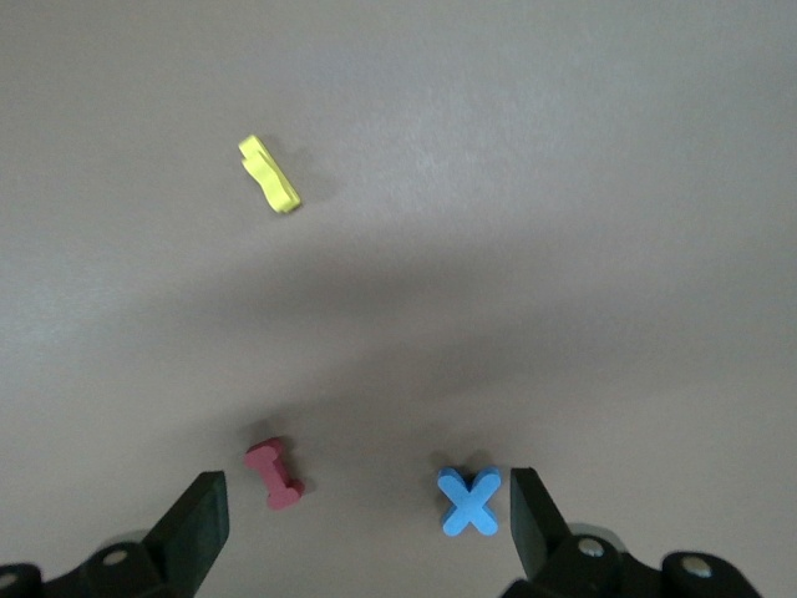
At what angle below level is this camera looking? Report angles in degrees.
~80 deg.
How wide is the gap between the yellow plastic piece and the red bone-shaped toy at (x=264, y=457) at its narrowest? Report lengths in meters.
~0.104 meters.
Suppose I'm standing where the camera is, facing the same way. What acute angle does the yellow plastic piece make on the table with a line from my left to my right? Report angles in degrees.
~55 deg.
